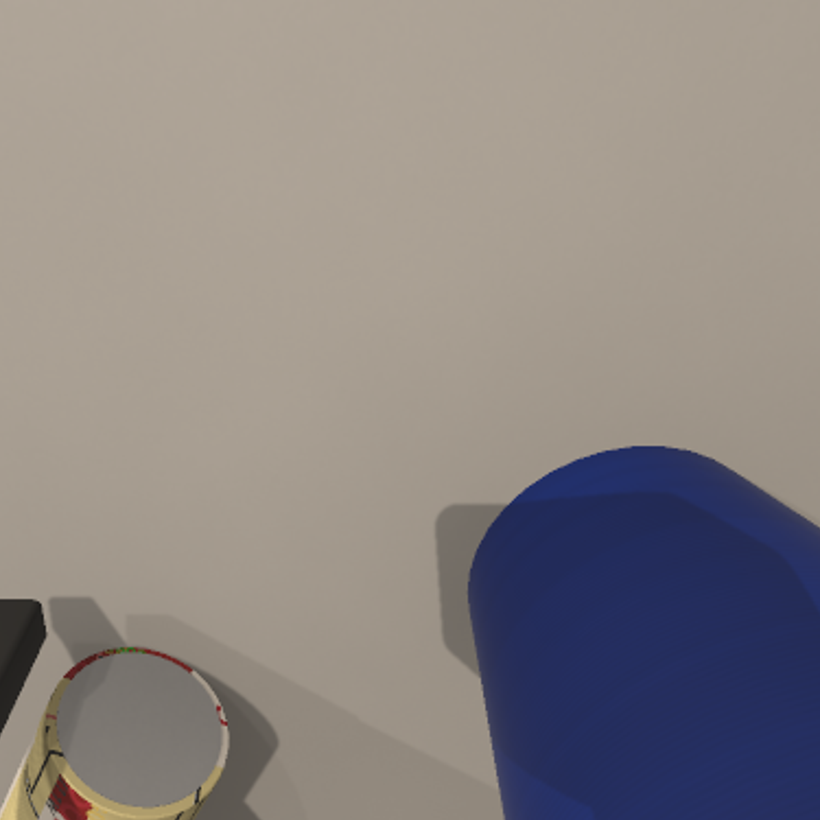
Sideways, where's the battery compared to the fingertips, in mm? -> Left: 26 mm
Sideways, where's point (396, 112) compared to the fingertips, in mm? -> Right: 10 mm
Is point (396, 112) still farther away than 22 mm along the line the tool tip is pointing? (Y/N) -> N
